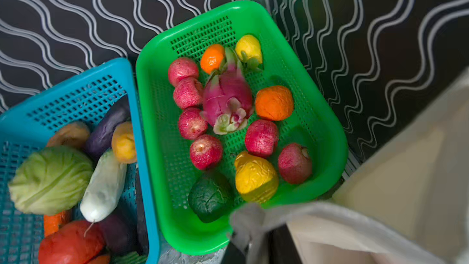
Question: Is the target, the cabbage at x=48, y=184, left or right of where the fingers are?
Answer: The cabbage at x=48, y=184 lies to the gripper's left.

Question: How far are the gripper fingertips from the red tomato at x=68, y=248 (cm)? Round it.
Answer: The distance from the fingertips to the red tomato at x=68, y=248 is 37 centimetres.

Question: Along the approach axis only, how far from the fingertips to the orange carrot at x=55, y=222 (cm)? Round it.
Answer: Only counting the approach direction, the orange carrot at x=55, y=222 is forward of the fingertip plane by 18 centimetres.

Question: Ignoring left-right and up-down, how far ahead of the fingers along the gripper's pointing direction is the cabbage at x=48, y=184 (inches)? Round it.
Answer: The approach depth from the fingertips to the cabbage at x=48, y=184 is about 7 inches.

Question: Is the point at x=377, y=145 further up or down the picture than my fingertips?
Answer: In the picture, the point at x=377, y=145 appears further up.

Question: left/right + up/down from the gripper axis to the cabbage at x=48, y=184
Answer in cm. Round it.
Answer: To line the gripper up with the cabbage at x=48, y=184 in its own frame, it should move 32 centimetres to the left and 16 centimetres down.

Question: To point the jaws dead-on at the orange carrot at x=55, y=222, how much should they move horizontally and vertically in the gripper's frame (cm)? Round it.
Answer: In the tool frame, pointing the fingers straight at the orange carrot at x=55, y=222 calls for a shift of 34 centimetres to the left and 24 centimetres down.

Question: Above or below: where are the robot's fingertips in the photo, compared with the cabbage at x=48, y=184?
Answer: The robot's fingertips appear below the cabbage at x=48, y=184 in the photo.

